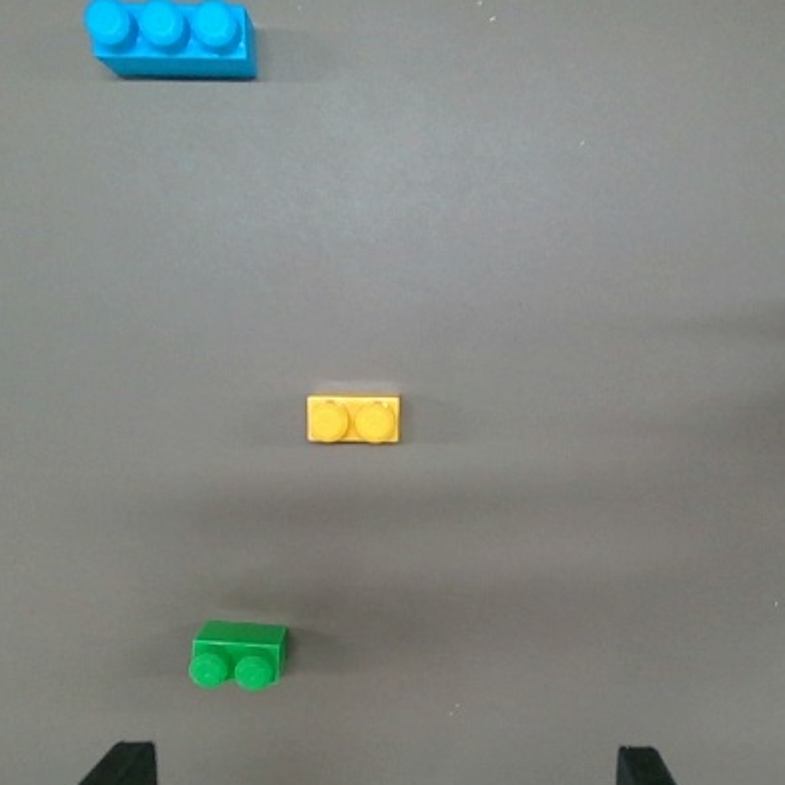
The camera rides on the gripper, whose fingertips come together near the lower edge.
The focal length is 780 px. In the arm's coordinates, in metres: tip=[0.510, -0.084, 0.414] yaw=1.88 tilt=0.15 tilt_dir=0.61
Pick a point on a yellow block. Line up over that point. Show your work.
Yellow block: pixel (338, 418)
Spot straight below the gripper: (399, 422)
Offset right in the picture ≈ -0.040 m
Offset up in the picture ≈ 0.012 m
Picture right, in the arm's axes = (cos(yaw), sin(yaw)) = (cos(1.88), sin(1.88)) = (-0.304, 0.953)
Picture up, in the arm's axes = (-sin(yaw), cos(yaw)) = (-0.953, -0.304)
Move = offset right × picture right + offset up × picture up = -0.040 × (-0.304, 0.953) + 0.012 × (-0.953, -0.304) = (0.001, -0.042) m
New position = tip + move = (0.510, -0.084) + (0.001, -0.042) = (0.511, -0.126) m
Distance to move = √(0.001² + (-0.042)²) = 0.042 m
Lined up before moving (within 0.02 m)? 0.042 ≥ 0.02, so no
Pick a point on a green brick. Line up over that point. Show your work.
Green brick: pixel (229, 651)
Spot straight below the gripper: (399, 422)
Offset right in the picture ≈ -0.128 m
Offset up in the picture ≈ -0.157 m
Picture right, in the arm's axes = (cos(yaw), sin(yaw)) = (cos(1.88), sin(1.88)) = (-0.304, 0.953)
Picture up, in the arm's axes = (-sin(yaw), cos(yaw)) = (-0.953, -0.304)
Move = offset right × picture right + offset up × picture up = -0.128 × (-0.304, 0.953) + (-0.157) × (-0.953, -0.304) = (0.189, -0.074) m
New position = tip + move = (0.510, -0.084) + (0.189, -0.074) = (0.699, -0.158) m
Distance to move = √(0.189² + (-0.074)²) = 0.203 m
Lined up before moving (within 0.02 m)? 0.203 ≥ 0.02, so no
